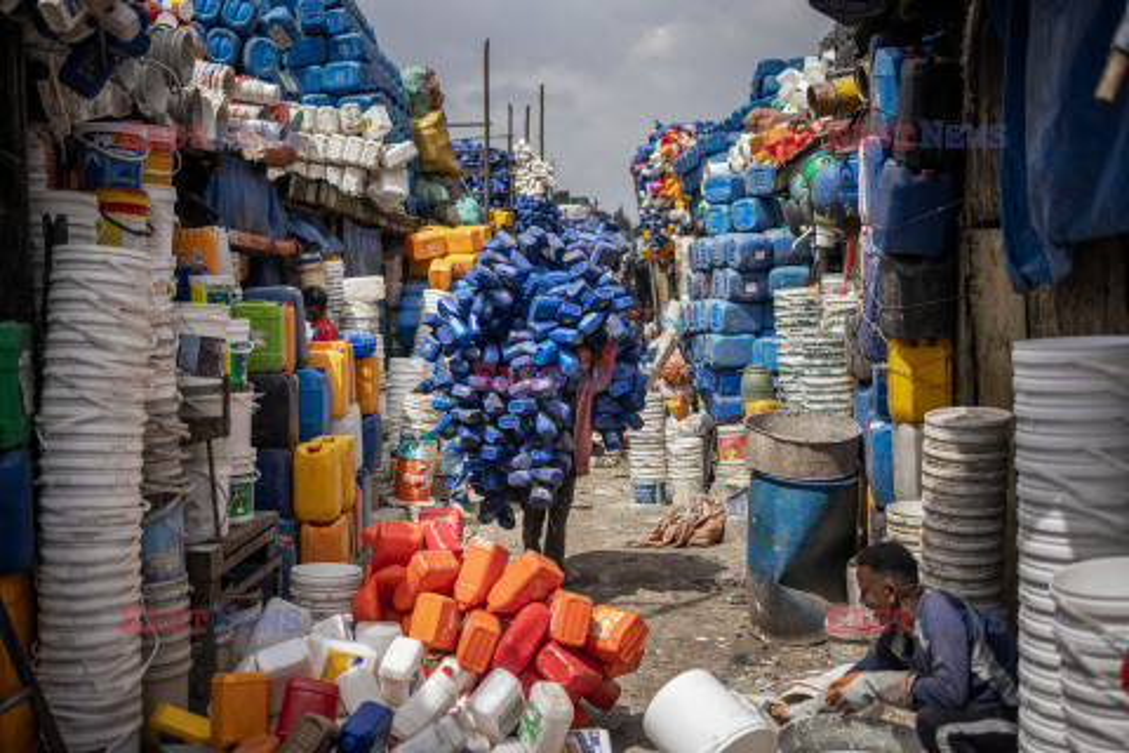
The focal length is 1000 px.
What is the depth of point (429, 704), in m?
4.121
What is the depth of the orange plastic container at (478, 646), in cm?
455.5
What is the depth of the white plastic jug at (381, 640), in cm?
474.6
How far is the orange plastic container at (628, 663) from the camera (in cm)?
485.9
